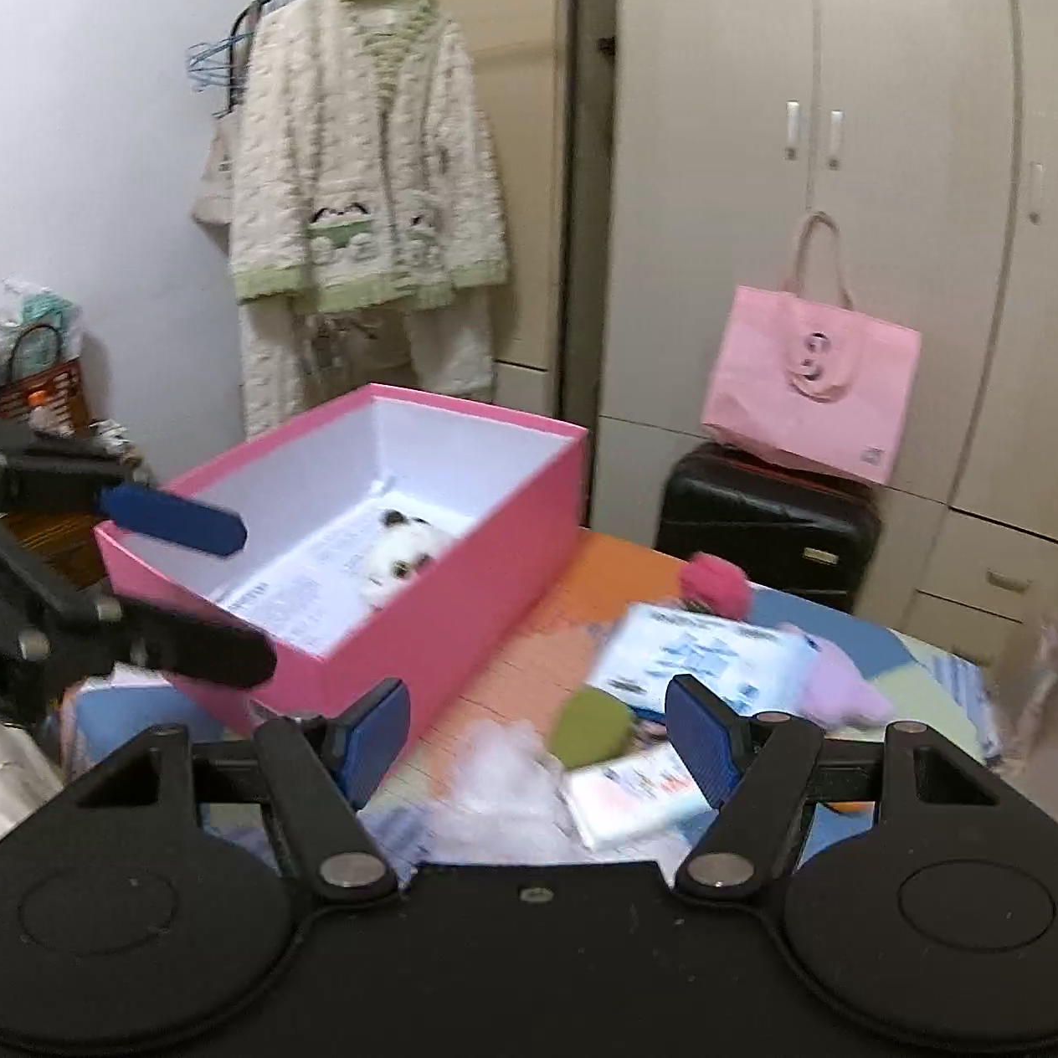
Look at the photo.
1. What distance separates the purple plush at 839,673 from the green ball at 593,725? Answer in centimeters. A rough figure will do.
16 centimeters
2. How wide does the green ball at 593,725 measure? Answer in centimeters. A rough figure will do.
4 centimeters
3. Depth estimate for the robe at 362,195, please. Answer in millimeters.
919 millimeters
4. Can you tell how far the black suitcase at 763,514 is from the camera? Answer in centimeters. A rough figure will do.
91 centimeters
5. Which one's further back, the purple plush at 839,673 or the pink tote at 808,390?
the pink tote
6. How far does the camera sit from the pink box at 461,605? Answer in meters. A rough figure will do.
0.35 meters
